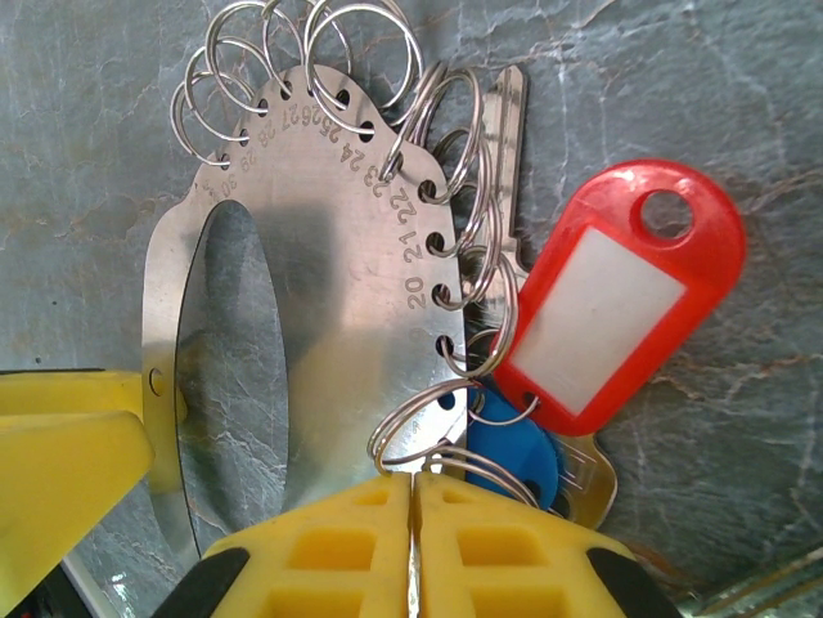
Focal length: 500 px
1. To crop the red tag at pixel (617, 296) out of the photo while keeping the blue key at pixel (521, 461), which edge should you trim from: top or bottom?
top
2. If the items were numbered upward starting from the bottom of the picture, which of the blue key at pixel (521, 461) or the red tag at pixel (617, 296) gets the larger number?
the red tag
